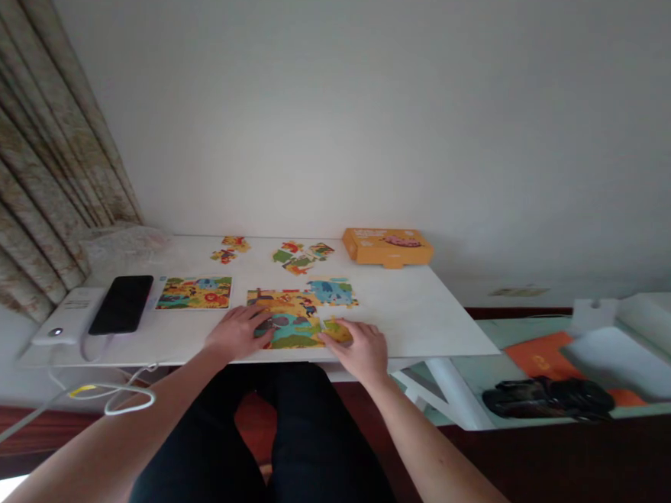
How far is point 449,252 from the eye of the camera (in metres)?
1.247

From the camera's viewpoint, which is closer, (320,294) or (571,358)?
(320,294)

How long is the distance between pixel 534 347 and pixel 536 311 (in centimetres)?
91.3

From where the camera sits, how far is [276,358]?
41.8cm

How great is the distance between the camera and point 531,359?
33.13 inches

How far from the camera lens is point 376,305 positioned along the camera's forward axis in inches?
23.19

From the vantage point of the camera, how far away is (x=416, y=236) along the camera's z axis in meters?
0.796

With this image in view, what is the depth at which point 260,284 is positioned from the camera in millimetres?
559

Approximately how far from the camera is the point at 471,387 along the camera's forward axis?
2.521 ft

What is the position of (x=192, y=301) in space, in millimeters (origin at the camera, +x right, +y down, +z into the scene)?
(-314, 150, 469)

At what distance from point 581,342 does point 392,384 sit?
61.6 cm

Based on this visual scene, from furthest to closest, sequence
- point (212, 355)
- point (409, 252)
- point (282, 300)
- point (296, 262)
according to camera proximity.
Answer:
point (409, 252), point (296, 262), point (282, 300), point (212, 355)

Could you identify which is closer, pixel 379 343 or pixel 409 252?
pixel 379 343

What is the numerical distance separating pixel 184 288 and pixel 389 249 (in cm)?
56.5

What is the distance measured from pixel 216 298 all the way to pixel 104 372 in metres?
0.262

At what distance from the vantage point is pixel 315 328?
0.497 m

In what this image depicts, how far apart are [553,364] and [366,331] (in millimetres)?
666

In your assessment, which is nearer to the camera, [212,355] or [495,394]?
[212,355]

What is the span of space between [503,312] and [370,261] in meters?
1.313

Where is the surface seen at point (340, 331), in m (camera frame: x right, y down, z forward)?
(0.008, 0.220, 0.504)

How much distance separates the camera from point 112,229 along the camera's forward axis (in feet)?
1.376

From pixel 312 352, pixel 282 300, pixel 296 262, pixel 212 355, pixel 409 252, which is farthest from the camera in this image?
pixel 409 252

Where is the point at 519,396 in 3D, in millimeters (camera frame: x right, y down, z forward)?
(462, 506, 745)
